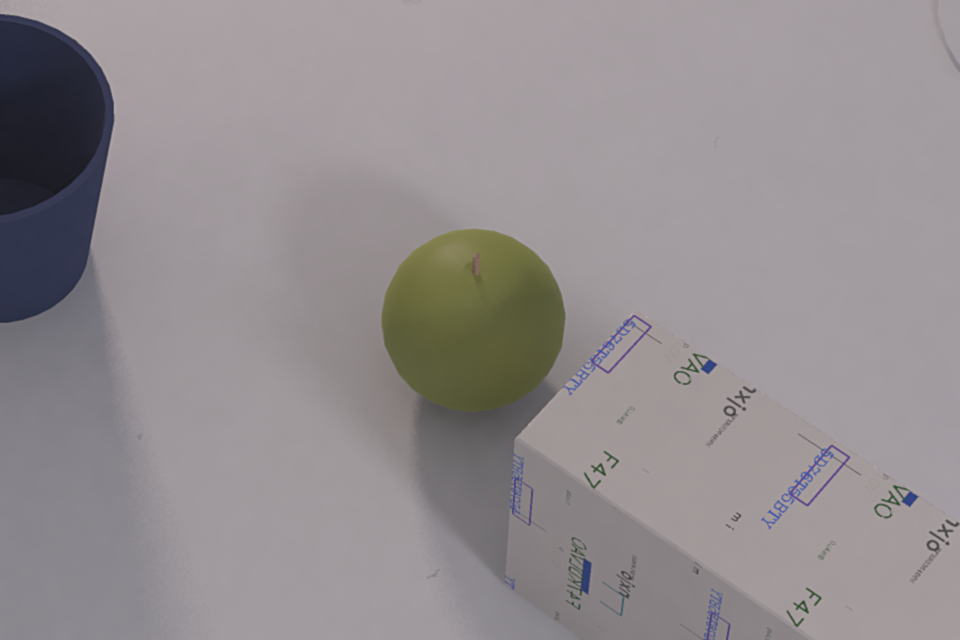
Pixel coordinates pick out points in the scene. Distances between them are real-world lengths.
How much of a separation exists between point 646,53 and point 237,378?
209 millimetres

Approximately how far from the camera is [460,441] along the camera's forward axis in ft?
4.098

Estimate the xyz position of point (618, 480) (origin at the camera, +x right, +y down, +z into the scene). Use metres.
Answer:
(0.044, 0.051, 1.131)

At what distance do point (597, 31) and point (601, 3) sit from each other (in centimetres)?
1.4

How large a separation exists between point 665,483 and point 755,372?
147mm

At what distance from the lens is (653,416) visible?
114.4 centimetres

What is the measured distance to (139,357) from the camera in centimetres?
126.5

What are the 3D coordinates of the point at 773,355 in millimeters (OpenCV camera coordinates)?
(104, 13, 1273)

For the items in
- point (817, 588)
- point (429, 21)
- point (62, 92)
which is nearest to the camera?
point (817, 588)

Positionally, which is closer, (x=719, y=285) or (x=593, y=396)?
(x=593, y=396)

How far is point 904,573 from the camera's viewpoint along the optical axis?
3.658 ft

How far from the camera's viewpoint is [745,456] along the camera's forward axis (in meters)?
1.137

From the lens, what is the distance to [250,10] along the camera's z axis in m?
1.353

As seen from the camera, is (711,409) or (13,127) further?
(13,127)

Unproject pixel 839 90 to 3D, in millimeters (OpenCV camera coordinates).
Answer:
(134, -86, 1339)

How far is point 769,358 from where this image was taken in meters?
1.272

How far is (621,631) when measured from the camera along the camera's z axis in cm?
118.3

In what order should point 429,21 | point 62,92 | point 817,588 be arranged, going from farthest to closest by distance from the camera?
point 429,21
point 62,92
point 817,588

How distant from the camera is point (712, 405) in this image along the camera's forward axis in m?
1.147

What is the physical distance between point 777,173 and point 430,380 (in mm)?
174

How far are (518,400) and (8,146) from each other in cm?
20.6

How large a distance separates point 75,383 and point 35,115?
0.098 metres
